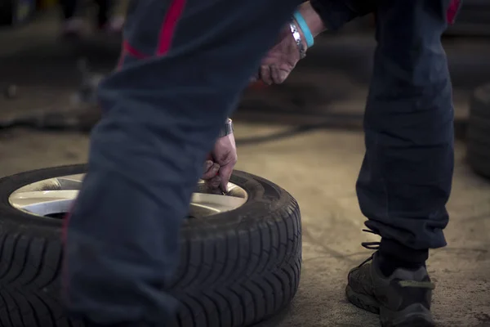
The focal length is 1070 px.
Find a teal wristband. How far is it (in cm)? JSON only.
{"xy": [304, 28], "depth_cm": 181.4}
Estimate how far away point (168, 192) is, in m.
1.472
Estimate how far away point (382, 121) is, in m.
1.801
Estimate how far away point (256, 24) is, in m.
1.482
